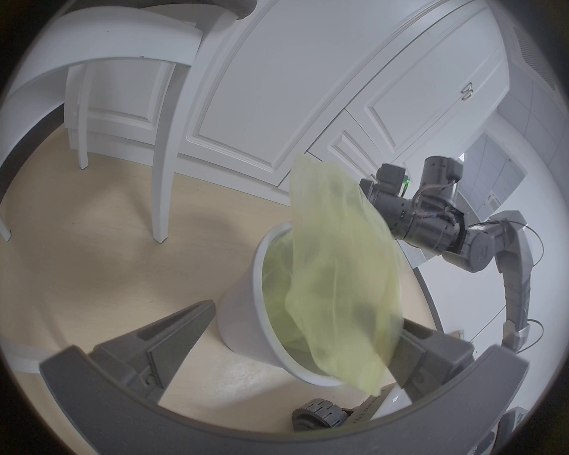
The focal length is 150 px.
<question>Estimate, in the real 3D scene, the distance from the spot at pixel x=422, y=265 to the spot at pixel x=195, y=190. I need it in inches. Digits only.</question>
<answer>99.4</answer>
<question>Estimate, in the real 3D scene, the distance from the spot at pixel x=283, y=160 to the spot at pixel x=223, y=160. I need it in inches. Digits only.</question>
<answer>7.8</answer>
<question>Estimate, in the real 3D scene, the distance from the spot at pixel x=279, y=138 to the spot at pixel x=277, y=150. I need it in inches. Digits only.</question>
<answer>1.6</answer>
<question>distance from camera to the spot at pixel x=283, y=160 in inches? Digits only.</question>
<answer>19.5</answer>
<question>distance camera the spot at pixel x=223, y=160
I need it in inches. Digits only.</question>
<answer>17.3</answer>
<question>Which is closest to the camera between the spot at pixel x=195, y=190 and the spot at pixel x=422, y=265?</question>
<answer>spot at pixel x=195, y=190</answer>
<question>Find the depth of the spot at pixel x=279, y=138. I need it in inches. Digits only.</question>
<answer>16.8</answer>
